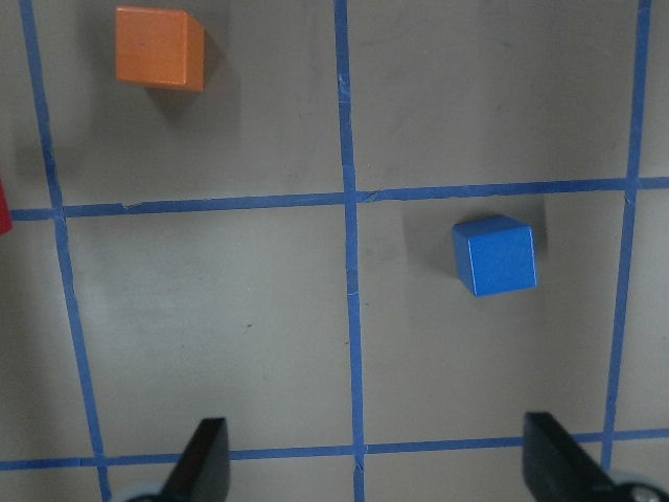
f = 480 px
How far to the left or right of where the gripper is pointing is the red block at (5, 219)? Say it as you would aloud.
left by twenty-four centimetres
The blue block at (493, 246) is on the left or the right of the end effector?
right
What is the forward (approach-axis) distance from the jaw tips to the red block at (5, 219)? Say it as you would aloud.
seventeen centimetres
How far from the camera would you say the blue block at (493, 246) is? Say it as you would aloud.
thirty-seven centimetres
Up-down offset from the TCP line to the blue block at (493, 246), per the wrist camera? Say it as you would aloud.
up by four centimetres
